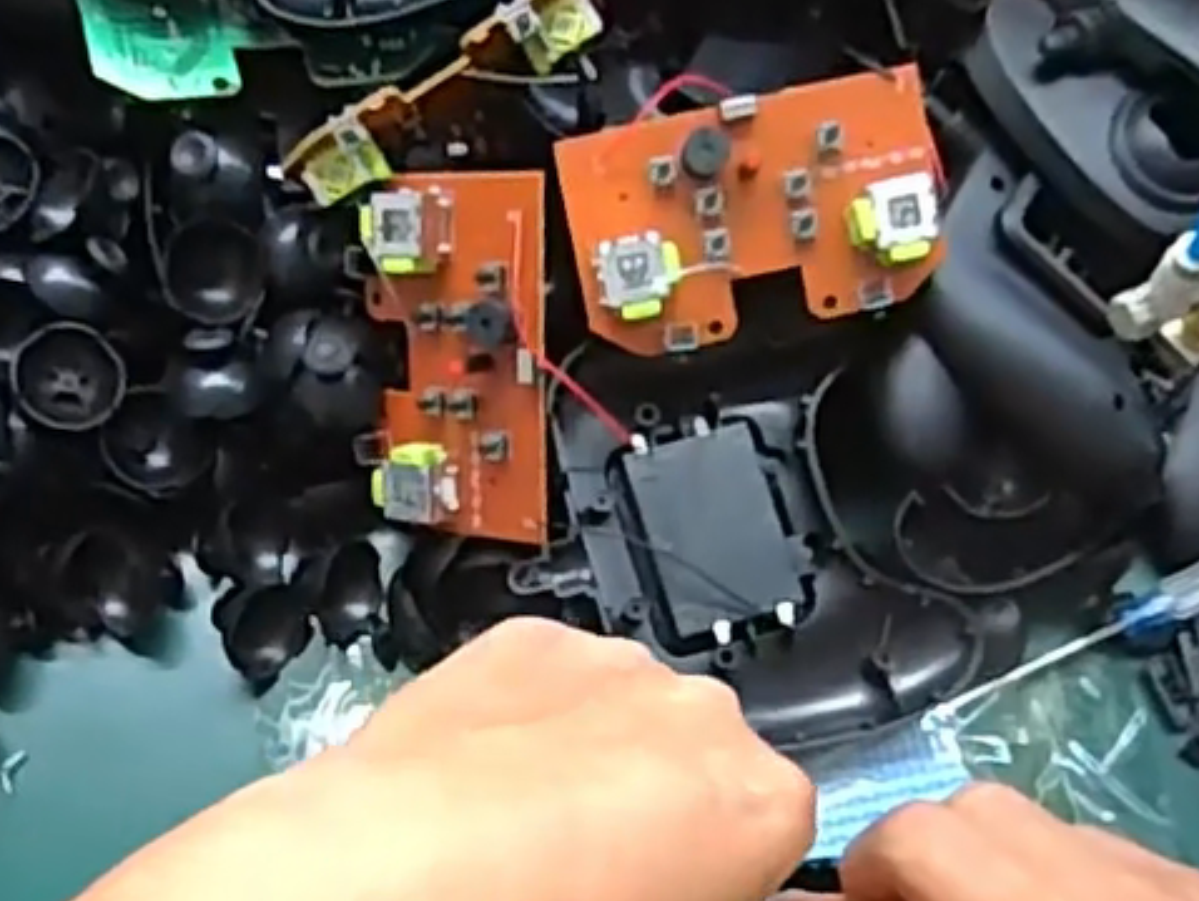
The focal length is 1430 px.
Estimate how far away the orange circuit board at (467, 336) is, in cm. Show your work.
Opposite edges: (453, 171), (457, 538)
Physical size ≈ 9.4 cm
Size in the image = √((457 − 453)² + (538 − 171)²) = 367 px
Depth = focal length × physical size / size in the image = 1430 × 9.4 / 367 = 36.6 cm
